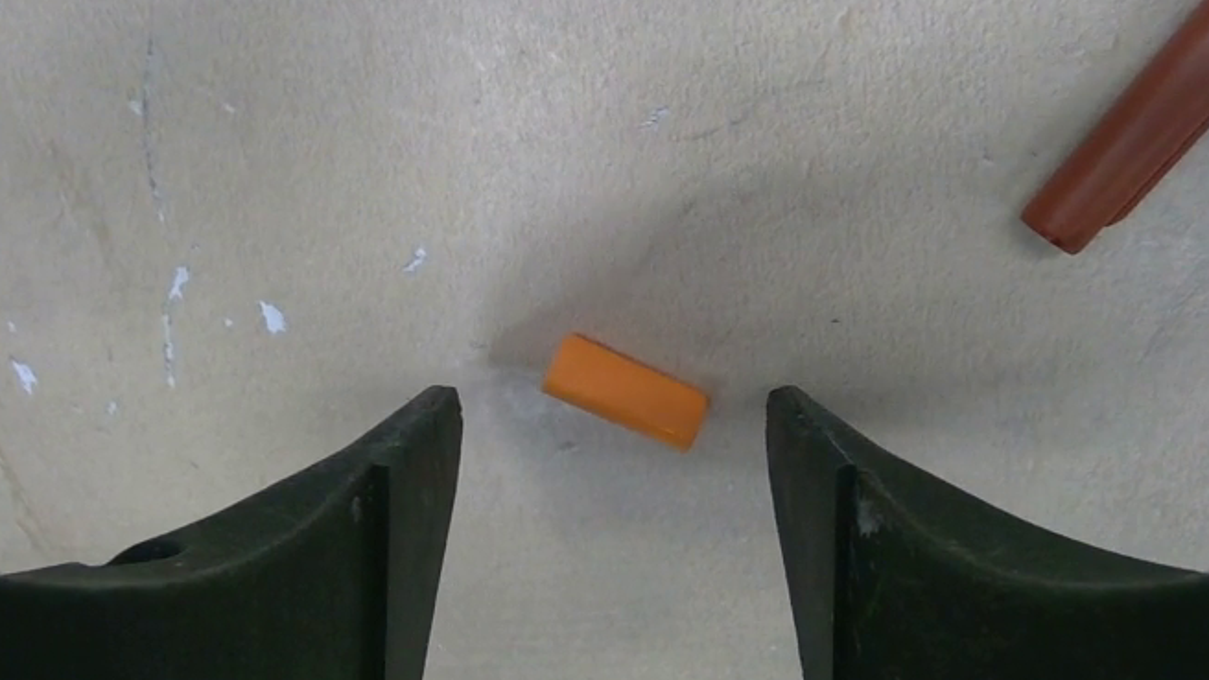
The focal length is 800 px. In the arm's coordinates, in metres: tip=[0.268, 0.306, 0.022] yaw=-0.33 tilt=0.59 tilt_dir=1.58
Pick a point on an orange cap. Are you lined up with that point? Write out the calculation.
Orange cap: pixel (625, 389)
Spot straight below the gripper: (615, 400)
Error right in the image ≈ 0.001 m
Error up in the image ≈ 0.003 m
Image right, in the arm's axes = (cos(yaw), sin(yaw)) = (cos(-0.33), sin(-0.33)) = (0.946, -0.324)
Image up, in the arm's axes = (-sin(yaw), cos(yaw)) = (0.324, 0.946)
Move = error right × image right + error up × image up = 0.001 × (0.946, -0.324) + 0.003 × (0.324, 0.946) = (0.002, 0.003) m
Target = tip + move = (0.268, 0.306) + (0.002, 0.003) = (0.270, 0.309) m
Distance to move = √(0.002² + 0.003²) = 0.004 m
Lined up (within 0.02 m)? 0.004 < 0.02, so yes
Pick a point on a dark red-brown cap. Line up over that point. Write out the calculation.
Dark red-brown cap: pixel (1156, 113)
Spot straight below the gripper: (615, 400)
Error right in the image ≈ 0.082 m
Error up in the image ≈ 0.054 m
Image right, in the arm's axes = (cos(yaw), sin(yaw)) = (cos(-0.33), sin(-0.33)) = (0.946, -0.324)
Image up, in the arm's axes = (-sin(yaw), cos(yaw)) = (0.324, 0.946)
Move = error right × image right + error up × image up = 0.082 × (0.946, -0.324) + 0.054 × (0.324, 0.946) = (0.095, 0.025) m
Target = tip + move = (0.268, 0.306) + (0.095, 0.025) = (0.363, 0.331) m
Distance to move = √(0.095² + 0.025²) = 0.098 m
Already lined up (within 0.02 m)? 0.098 ≥ 0.02, so no
